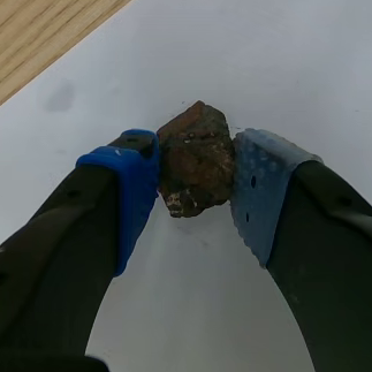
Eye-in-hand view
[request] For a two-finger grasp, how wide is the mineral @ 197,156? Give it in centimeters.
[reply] Around 2.1 cm across.
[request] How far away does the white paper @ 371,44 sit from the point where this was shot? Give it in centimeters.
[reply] 11.6 cm, roughly.
